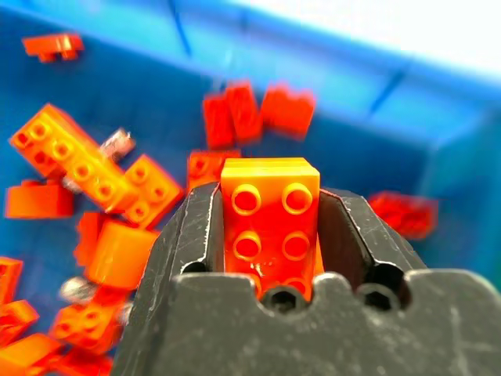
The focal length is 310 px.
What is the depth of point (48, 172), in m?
0.17
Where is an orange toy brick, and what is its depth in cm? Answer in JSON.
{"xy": [160, 191], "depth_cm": 17.2}
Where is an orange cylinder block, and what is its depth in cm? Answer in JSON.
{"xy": [117, 265], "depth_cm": 15.8}
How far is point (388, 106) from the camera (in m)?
0.16
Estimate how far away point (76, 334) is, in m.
0.16
